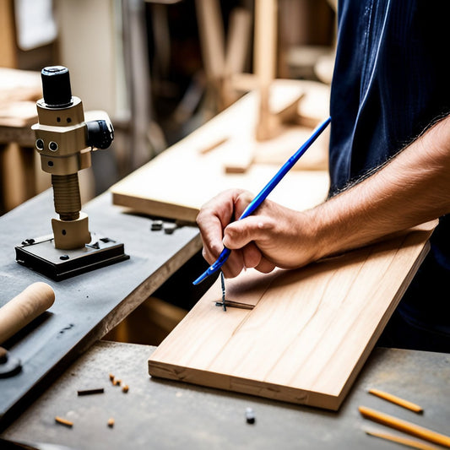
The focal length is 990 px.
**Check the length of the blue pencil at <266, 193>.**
20 centimeters

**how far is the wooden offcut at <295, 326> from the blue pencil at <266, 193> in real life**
15 centimeters

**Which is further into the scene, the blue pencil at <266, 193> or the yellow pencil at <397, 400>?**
The blue pencil

